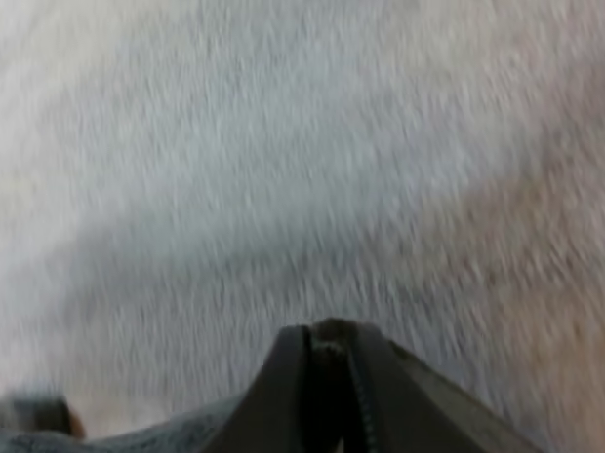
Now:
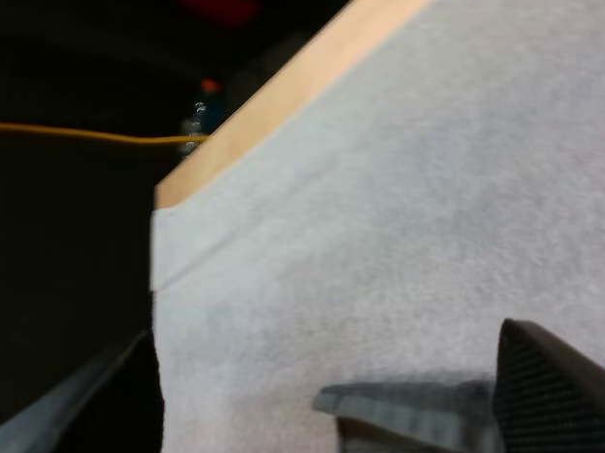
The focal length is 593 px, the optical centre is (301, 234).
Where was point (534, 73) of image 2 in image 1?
out of view
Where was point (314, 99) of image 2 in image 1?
out of view
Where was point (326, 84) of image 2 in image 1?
out of view
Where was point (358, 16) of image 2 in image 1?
out of view
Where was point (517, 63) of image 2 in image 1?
out of view
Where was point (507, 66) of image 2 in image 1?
out of view
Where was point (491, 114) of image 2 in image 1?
out of view
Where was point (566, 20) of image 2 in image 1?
out of view
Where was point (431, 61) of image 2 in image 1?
out of view
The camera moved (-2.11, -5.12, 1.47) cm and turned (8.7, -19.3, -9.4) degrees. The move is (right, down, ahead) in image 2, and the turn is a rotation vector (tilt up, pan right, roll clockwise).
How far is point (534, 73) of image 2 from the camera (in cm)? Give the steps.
Match in image 1: out of view, so can't triangulate
Estimated depth ≈ 31.5 cm
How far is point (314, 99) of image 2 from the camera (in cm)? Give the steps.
Match in image 1: out of view, so can't triangulate
Estimated depth ≈ 45.3 cm
